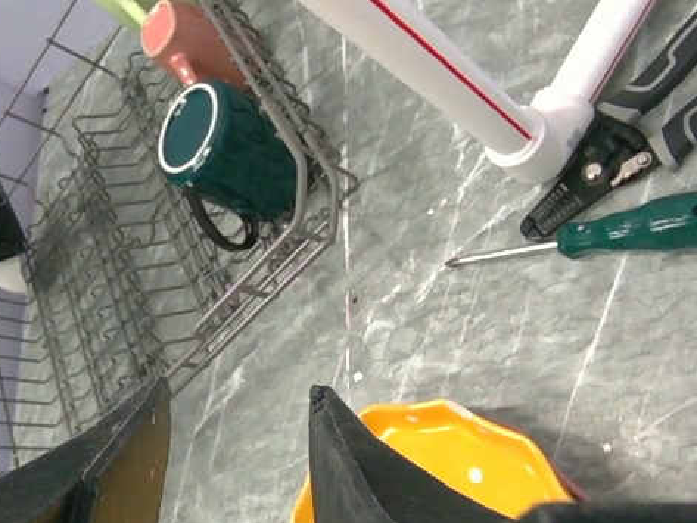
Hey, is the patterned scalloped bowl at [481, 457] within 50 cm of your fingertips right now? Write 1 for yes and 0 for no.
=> 1
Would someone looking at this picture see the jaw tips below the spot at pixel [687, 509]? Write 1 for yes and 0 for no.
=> 0
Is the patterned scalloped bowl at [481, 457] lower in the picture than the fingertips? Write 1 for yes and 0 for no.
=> 1
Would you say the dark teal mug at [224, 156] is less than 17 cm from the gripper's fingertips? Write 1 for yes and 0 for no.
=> 0
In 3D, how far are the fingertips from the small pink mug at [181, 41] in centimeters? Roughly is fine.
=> 43 cm
